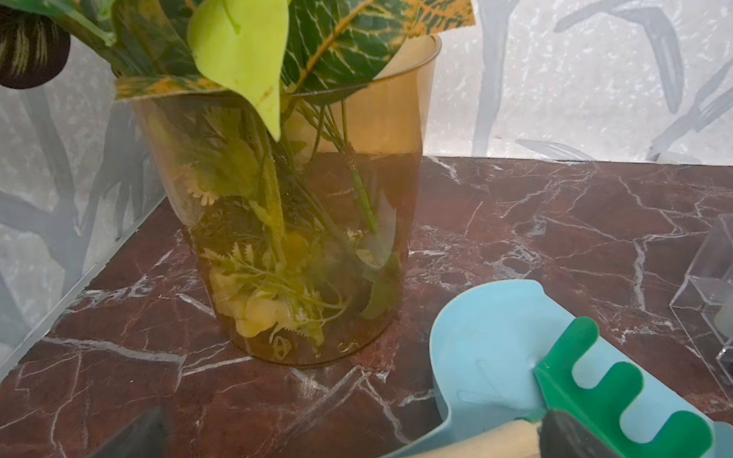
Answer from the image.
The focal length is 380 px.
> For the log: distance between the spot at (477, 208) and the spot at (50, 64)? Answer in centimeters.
33.3 centimetres
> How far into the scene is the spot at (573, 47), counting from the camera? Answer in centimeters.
41.9 centimetres
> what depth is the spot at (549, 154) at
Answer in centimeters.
48.4 centimetres
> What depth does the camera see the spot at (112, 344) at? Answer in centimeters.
25.2 centimetres
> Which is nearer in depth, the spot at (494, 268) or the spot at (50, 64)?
the spot at (50, 64)
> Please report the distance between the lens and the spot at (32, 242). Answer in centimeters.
31.5 centimetres
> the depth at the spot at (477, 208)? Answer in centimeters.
37.3 centimetres
